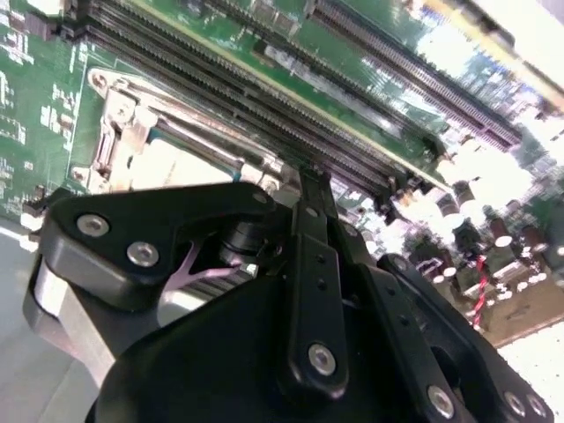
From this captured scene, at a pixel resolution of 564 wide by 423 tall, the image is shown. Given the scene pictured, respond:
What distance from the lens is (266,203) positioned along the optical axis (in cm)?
11.5

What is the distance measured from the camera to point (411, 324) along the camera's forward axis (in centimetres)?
8.2

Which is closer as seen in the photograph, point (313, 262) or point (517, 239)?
point (313, 262)

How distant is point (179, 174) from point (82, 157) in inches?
2.06

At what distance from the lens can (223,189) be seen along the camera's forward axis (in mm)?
110

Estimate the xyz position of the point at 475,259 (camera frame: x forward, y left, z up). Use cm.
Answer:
(15.5, -8.7, -2.2)

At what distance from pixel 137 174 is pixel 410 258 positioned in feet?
0.457

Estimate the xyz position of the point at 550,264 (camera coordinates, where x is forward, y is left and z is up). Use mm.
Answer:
(155, -121, -25)

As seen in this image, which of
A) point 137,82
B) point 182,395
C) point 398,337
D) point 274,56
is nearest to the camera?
point 182,395

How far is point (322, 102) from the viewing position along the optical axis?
12.8 cm

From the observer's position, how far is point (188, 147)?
149 mm

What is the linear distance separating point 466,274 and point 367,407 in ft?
0.452

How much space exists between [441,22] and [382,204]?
6.9 cm

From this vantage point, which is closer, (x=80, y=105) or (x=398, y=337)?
(x=398, y=337)

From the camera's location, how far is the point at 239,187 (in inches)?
4.56

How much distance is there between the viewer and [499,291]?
17.0 cm

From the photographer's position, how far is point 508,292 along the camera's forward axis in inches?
6.65

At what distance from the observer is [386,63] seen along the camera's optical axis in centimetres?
11.4

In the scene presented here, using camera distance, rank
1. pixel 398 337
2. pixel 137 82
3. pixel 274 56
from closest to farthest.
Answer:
pixel 398 337 < pixel 274 56 < pixel 137 82

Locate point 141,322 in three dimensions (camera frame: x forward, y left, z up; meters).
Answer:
(0.072, 0.029, -0.023)

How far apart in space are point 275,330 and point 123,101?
11.3cm

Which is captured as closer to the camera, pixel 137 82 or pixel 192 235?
pixel 192 235

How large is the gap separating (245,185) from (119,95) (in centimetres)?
6.6
